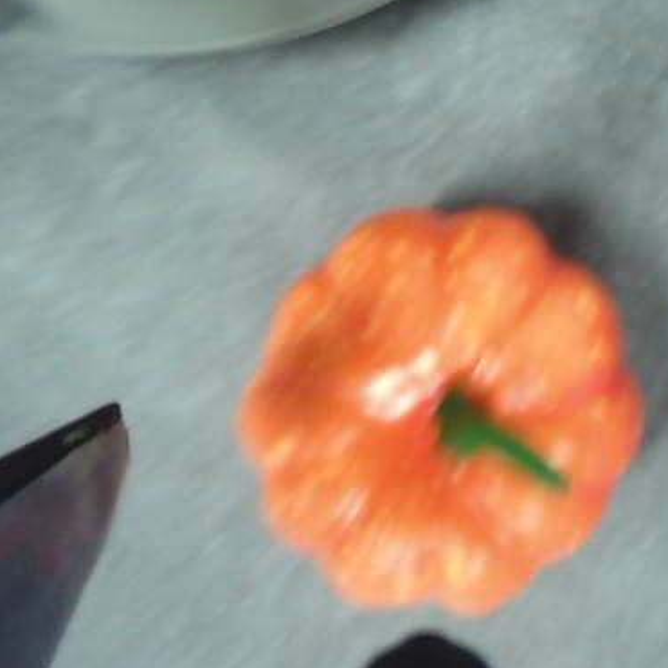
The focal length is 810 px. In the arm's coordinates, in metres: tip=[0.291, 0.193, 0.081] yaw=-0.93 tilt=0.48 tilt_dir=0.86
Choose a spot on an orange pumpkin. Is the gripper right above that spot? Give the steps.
Orange pumpkin: pixel (442, 415)
Spot straight below the gripper: (425, 414)
Offset right in the image ≈ 0.003 m
Offset up in the image ≈ -0.001 m
Image right, in the arm's axes = (cos(yaw), sin(yaw)) = (cos(-0.93), sin(-0.93)) = (0.598, -0.802)
Image up, in the arm's axes = (-sin(yaw), cos(yaw)) = (0.802, 0.598)
Move = offset right · image right + offset up · image up = 0.003 · (0.598, -0.802) + (-0.001) · (0.802, 0.598) = (0.001, -0.003) m
Target = tip + move = (0.291, 0.193) + (0.001, -0.003) = (0.292, 0.190) m
Length of the move = √(0.001² + (-0.003)²) = 0.003 m
Lined up (within 0.02 m)? 0.003 < 0.02, so yes
